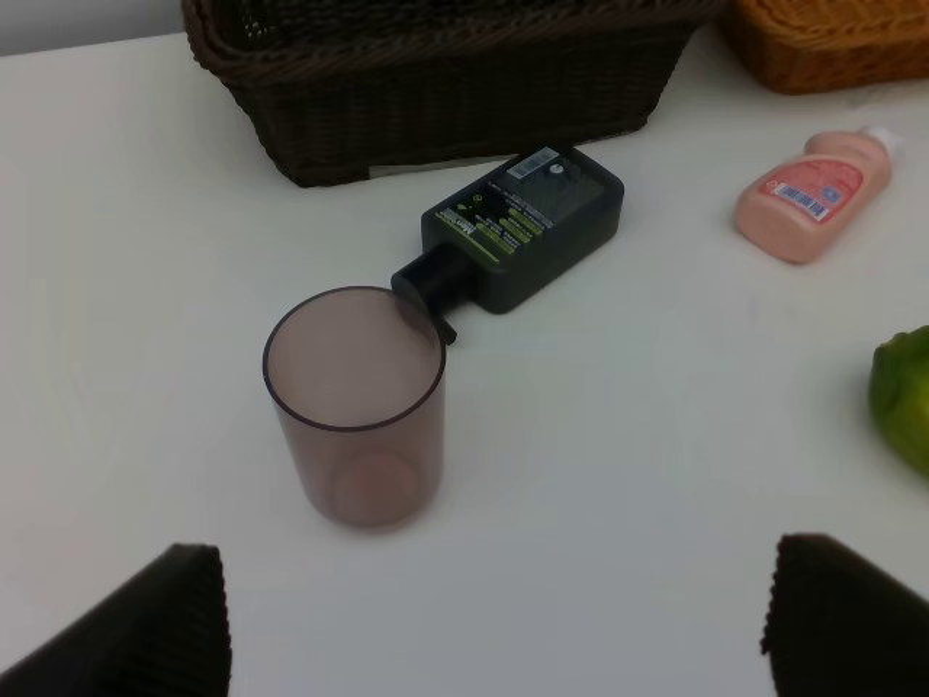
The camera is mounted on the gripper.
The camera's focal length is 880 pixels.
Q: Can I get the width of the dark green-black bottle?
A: 0.068 metres
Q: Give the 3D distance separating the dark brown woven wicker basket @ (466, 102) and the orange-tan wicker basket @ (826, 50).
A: 0.225 metres
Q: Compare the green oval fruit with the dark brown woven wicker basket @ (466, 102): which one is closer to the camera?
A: The green oval fruit
